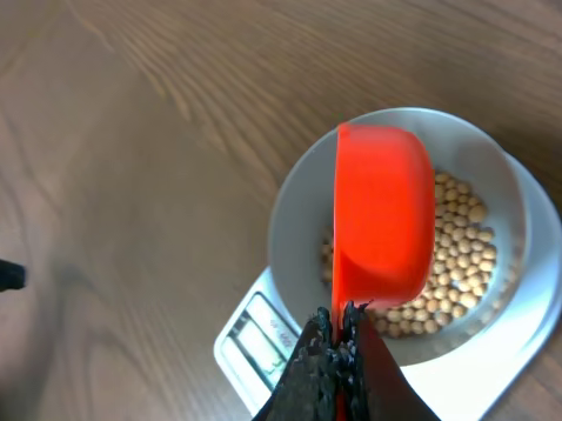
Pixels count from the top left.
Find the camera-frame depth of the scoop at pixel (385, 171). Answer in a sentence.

The estimated depth of the scoop at pixel (385, 171) from the camera is 0.104 metres.

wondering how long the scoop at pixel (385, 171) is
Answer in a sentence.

Measured end to end, the scoop at pixel (385, 171) is approximately 0.052 metres.

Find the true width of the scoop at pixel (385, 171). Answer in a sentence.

The width of the scoop at pixel (385, 171) is 0.027 metres.

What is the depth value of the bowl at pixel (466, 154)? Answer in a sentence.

In this image, the depth of the bowl at pixel (466, 154) is roughly 0.179 metres.

